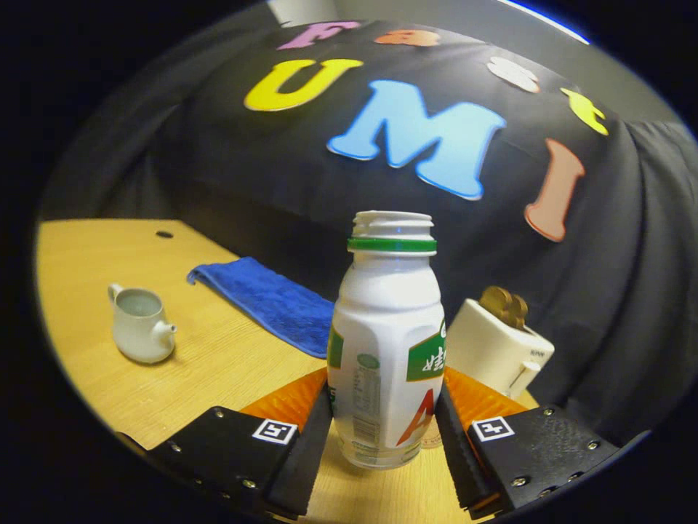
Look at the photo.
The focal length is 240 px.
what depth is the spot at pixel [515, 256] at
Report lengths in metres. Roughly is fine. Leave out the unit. 0.43
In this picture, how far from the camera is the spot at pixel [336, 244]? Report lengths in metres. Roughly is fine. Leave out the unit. 0.50
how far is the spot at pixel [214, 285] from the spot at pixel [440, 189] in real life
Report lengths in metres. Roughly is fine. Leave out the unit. 0.50
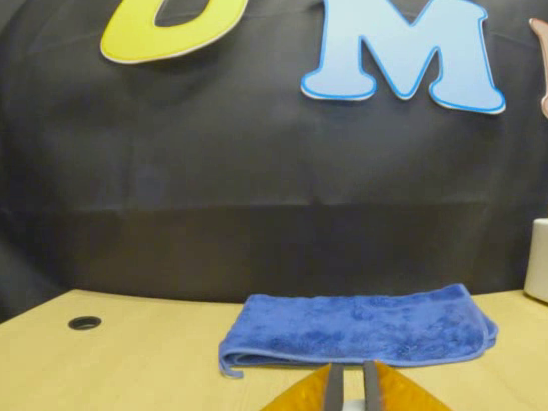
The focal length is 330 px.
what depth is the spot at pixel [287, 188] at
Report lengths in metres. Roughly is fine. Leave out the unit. 0.50
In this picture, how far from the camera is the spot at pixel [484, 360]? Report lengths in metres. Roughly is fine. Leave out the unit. 0.27
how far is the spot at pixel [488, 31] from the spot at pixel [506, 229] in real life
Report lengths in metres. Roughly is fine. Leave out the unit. 0.48
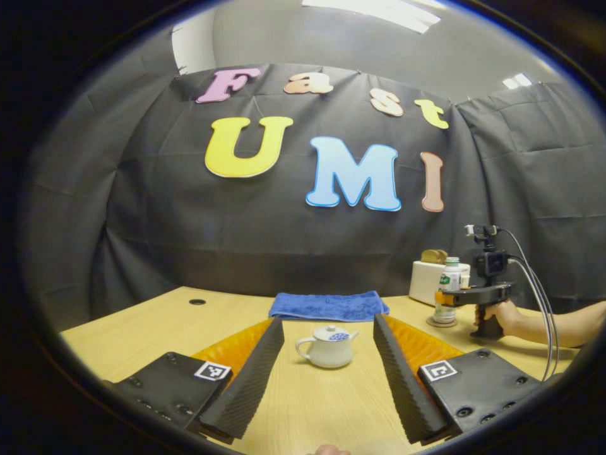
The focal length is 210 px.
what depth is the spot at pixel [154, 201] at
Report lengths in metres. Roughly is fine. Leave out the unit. 0.68
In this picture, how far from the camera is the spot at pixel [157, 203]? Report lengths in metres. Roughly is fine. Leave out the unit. 0.68
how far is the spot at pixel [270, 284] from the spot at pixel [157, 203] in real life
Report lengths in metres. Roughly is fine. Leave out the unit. 0.60
